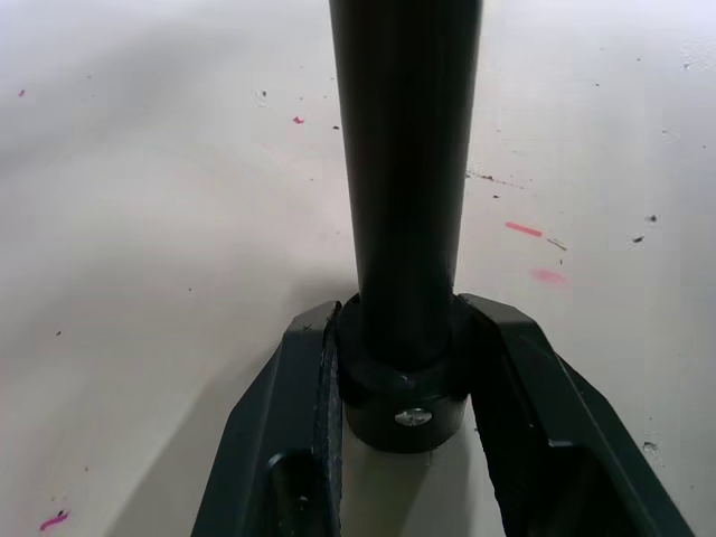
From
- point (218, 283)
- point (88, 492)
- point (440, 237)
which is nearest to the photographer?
point (440, 237)

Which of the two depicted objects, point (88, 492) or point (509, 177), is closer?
point (88, 492)

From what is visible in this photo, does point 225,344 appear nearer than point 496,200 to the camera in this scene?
Yes

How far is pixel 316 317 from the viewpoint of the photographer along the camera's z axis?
83 millimetres

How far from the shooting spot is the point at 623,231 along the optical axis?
0.140 metres

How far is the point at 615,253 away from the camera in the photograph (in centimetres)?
13.4

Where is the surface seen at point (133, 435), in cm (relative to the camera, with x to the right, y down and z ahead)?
(-5.0, 3.7, 9.5)

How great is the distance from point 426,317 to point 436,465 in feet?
0.125

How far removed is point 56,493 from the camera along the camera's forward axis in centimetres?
8.8

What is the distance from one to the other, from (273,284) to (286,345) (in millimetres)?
51

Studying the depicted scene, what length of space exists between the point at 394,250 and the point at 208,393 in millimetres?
63

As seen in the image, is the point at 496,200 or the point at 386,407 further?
the point at 496,200

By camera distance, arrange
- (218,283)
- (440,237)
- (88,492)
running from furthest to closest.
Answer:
1. (218,283)
2. (88,492)
3. (440,237)

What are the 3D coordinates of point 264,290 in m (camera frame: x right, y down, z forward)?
(-0.027, 0.006, 0.121)

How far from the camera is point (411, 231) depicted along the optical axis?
0.063 m

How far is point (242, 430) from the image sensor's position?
0.063 meters

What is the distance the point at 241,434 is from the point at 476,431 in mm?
53

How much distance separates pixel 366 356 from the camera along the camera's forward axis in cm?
8.1

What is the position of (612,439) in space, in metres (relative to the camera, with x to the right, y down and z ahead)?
(0.034, 0.024, 0.061)

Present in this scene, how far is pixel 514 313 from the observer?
8.1cm

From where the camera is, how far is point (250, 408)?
6.5 cm

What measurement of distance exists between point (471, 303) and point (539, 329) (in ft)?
0.048

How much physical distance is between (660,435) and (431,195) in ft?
0.262
